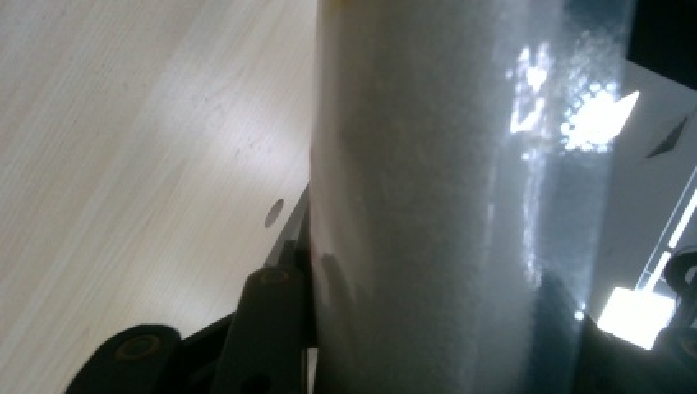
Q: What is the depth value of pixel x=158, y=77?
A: 22.1 centimetres
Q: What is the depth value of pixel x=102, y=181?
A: 21.9 centimetres
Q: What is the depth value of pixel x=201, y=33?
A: 23.6 centimetres
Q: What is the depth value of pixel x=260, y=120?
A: 37.1 centimetres
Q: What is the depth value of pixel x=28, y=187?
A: 17.9 centimetres
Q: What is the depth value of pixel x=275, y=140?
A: 42.8 centimetres
